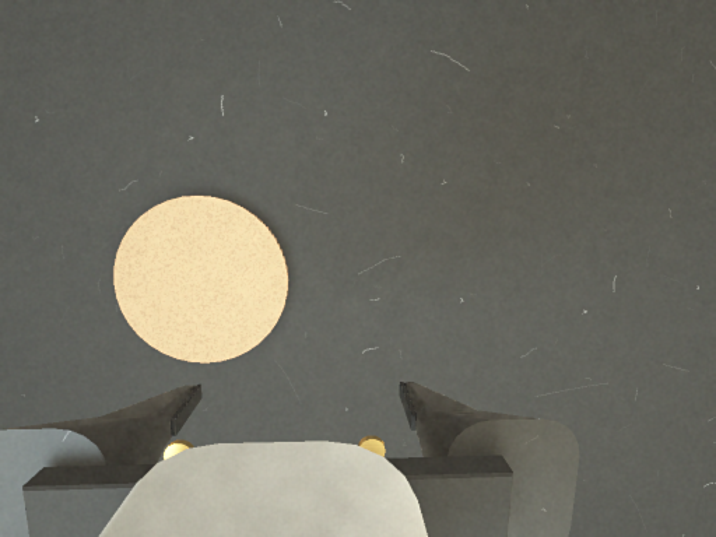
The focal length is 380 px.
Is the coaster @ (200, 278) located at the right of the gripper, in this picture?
No.

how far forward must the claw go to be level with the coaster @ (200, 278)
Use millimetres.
The coaster @ (200, 278) is 77 mm ahead.

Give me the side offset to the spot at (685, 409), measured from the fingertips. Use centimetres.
Approximately 21.7 cm right.

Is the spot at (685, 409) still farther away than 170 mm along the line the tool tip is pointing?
No.

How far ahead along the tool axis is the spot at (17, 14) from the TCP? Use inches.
3.3 in in the pointing direction.

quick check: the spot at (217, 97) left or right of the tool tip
Confirmed: left.

